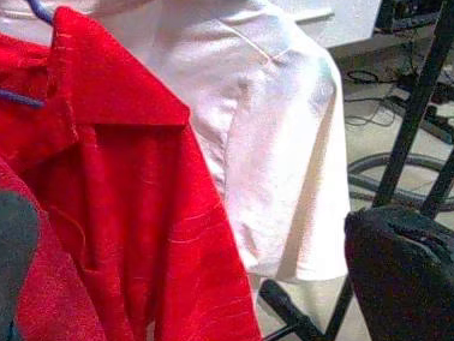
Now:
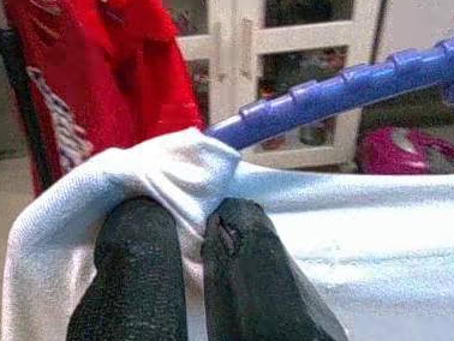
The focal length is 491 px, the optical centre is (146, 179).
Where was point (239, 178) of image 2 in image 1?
moved
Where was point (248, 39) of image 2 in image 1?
hidden
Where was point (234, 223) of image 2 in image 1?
on the gripper
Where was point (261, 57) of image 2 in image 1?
hidden
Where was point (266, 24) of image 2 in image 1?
hidden
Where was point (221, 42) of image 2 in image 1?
hidden
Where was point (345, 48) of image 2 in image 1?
hidden
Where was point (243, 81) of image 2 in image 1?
hidden
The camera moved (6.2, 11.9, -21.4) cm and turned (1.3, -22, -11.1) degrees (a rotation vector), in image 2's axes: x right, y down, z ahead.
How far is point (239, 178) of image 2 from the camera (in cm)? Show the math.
In image 1: it moved, so can't triangulate
Depth ≈ 9.6 cm
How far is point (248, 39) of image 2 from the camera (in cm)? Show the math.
In image 1: hidden, so can't triangulate
Depth ≈ 117.9 cm
